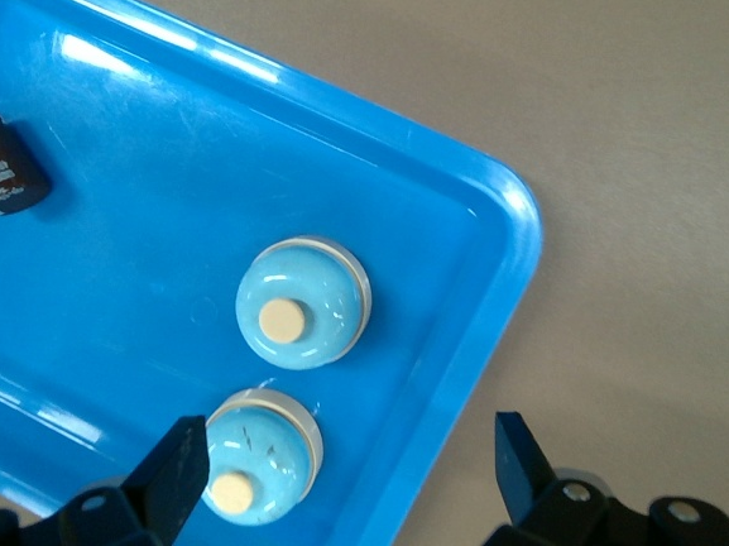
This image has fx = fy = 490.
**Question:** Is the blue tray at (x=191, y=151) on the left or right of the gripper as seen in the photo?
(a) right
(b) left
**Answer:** b

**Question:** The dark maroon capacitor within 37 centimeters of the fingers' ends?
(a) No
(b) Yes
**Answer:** b

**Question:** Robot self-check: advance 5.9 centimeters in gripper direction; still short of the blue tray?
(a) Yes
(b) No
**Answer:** a

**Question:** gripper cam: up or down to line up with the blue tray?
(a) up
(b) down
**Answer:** a

